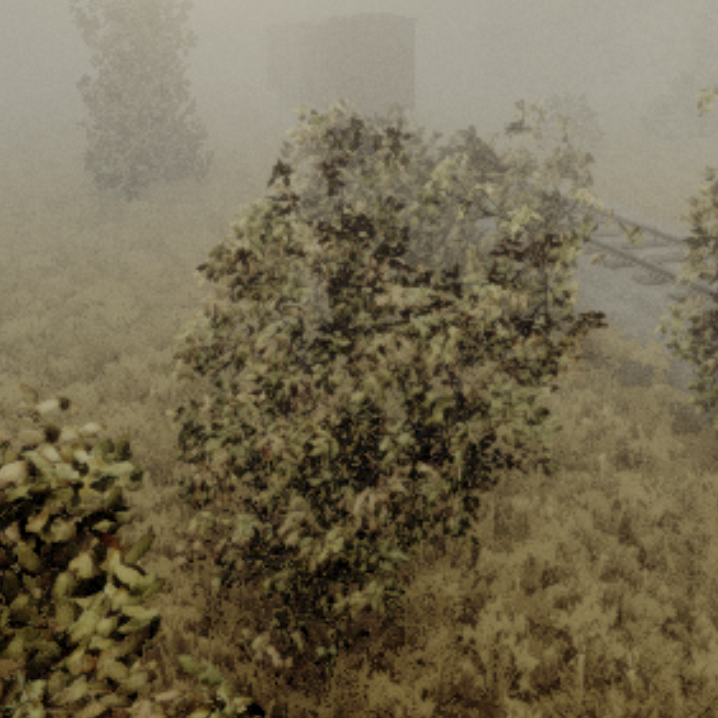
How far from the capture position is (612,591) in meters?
7.89

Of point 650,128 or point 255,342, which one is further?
point 650,128

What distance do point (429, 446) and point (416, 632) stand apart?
1.97 m

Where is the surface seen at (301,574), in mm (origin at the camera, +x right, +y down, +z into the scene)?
(-454, 1538, 6577)

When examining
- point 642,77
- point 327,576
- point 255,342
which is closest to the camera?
point 327,576

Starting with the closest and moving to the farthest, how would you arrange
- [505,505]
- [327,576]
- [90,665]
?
[90,665], [327,576], [505,505]

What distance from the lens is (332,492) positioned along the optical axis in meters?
6.54

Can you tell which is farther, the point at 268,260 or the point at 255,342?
the point at 255,342

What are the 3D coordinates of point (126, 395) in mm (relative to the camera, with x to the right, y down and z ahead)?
(-3271, 413, 11537)

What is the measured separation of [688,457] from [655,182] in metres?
16.8

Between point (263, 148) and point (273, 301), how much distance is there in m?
26.6

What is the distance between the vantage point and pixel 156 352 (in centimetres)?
1247

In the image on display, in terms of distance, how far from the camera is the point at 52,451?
411cm

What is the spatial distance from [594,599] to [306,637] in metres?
2.49

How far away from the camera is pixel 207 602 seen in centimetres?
793

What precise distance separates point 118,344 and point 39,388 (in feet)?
4.27

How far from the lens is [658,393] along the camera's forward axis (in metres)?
11.1

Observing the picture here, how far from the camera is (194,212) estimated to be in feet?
71.8

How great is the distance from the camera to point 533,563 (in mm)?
8444

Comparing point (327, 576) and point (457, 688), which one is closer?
point (327, 576)

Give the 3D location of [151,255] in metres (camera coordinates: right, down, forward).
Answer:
(-4.66, -2.40, 17.88)

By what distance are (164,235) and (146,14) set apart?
29.5 feet
